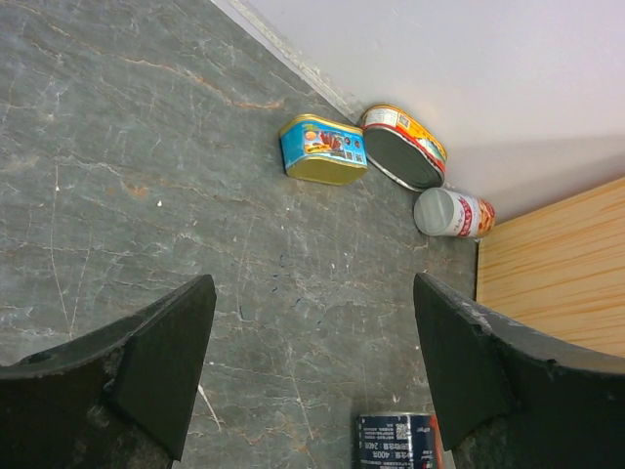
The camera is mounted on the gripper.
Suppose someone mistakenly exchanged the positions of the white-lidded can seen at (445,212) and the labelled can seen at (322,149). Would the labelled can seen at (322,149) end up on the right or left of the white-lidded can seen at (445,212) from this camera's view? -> Right.
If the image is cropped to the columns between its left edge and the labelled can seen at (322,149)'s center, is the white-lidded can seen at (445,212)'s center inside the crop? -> No.
